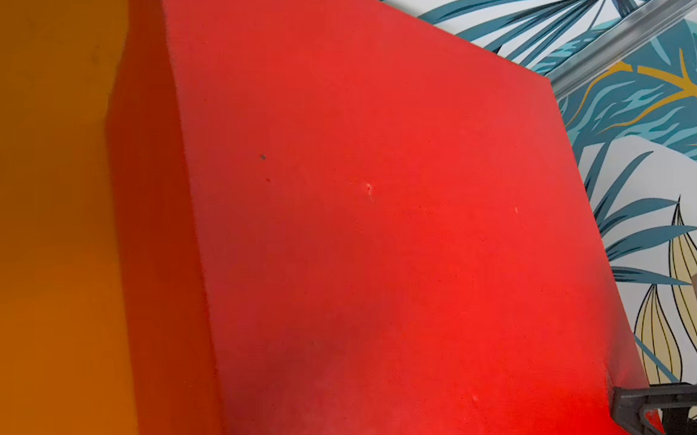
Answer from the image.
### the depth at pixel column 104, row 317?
Around 19.9 cm

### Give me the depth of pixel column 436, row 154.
Around 19.0 cm

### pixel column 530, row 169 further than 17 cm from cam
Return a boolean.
True

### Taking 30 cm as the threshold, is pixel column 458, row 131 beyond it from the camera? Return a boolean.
False

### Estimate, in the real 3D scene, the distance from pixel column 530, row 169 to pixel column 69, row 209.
Around 23.5 cm

